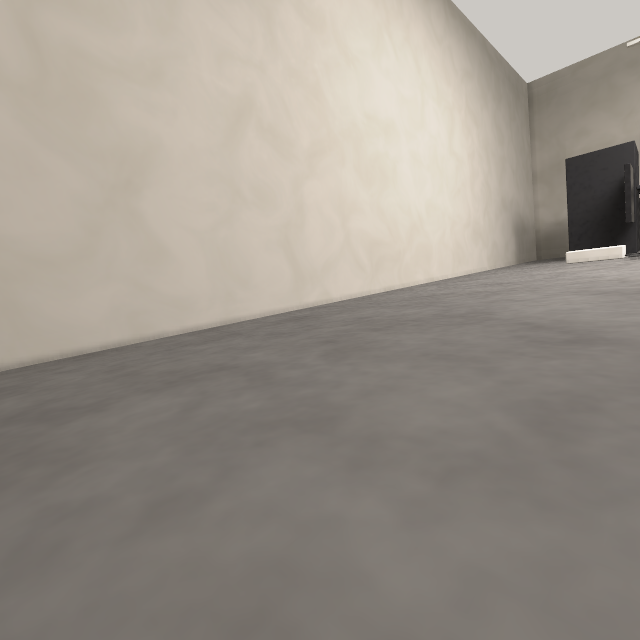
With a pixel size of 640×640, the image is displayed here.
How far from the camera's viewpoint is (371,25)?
111.23 inches

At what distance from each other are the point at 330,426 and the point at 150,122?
173.3 cm

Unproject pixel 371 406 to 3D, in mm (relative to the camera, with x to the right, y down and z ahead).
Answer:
(70, 117, 483)

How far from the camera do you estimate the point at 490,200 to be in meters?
4.73

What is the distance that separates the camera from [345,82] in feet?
8.49

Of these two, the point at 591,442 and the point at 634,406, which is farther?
the point at 634,406

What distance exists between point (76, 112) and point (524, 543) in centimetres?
186.6

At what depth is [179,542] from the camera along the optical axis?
0.869 ft

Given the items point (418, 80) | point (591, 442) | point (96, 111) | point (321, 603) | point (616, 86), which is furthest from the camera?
point (616, 86)

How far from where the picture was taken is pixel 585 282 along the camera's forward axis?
5.524 feet

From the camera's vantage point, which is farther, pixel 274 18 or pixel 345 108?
pixel 345 108

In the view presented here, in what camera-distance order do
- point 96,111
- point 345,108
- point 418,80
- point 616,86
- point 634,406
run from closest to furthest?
point 634,406
point 96,111
point 345,108
point 418,80
point 616,86

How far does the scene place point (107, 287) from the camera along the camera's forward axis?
57.93 inches

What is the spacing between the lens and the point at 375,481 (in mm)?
310

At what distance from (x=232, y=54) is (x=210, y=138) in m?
0.52

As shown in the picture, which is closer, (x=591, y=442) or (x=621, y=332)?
(x=591, y=442)

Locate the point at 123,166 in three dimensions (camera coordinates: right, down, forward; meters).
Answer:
(-0.840, -0.656, 1.519)

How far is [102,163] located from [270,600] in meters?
1.73

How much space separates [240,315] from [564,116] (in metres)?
6.73

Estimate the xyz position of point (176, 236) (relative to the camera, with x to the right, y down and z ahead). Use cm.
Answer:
(-67.9, -39.5, 168.1)

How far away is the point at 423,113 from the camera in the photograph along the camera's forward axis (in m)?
3.43

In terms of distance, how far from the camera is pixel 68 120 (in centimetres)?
138.0

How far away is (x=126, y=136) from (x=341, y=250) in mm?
1442
